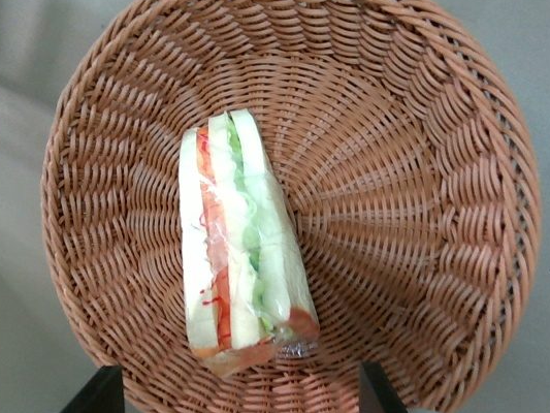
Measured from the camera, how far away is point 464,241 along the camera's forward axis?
22.7 cm

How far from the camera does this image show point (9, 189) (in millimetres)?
339

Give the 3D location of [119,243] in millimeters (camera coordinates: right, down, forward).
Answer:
(-117, 28, 296)

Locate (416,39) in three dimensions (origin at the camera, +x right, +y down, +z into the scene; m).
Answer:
(0.071, -0.084, 0.206)

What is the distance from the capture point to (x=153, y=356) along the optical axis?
0.276 meters

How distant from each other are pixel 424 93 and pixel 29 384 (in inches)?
15.64

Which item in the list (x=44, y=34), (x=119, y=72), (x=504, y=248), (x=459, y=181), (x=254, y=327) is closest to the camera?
(x=254, y=327)

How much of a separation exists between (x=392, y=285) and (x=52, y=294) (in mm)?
280

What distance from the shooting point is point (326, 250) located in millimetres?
263

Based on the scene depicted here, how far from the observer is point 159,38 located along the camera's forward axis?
249mm

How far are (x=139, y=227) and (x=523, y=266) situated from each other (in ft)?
0.804

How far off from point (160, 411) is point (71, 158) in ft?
0.576

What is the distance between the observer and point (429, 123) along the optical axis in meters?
0.237

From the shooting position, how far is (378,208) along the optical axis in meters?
0.252

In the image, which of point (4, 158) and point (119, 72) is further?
point (4, 158)

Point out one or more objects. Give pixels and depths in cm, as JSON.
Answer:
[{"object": "round reddish-brown wicker basket", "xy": [430, 196], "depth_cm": 24.8}, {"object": "wrapped triangular sandwich", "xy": [236, 253], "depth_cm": 17.8}]

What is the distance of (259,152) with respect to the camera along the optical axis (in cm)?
22.2

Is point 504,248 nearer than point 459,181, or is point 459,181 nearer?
point 504,248
